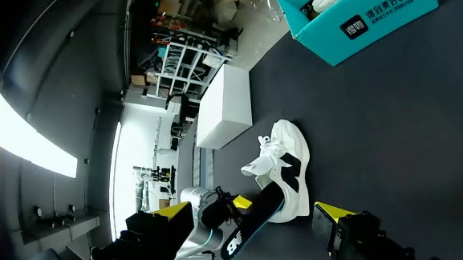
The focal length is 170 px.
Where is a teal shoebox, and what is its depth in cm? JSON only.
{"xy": [355, 16], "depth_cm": 22.3}
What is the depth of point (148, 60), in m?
2.88
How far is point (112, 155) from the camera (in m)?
3.40
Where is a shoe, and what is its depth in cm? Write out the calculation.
Location: (282, 163)
Endpoints: (260, 186), (309, 159)
Apparent span = √((309 - 260)² + (186 - 159)²) = 56 px
Physical span ≈ 15.0 cm
Depth = focal length × physical span / apparent span = 170 × 15.0 / 56 = 45.5 cm
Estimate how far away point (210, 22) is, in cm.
393.1
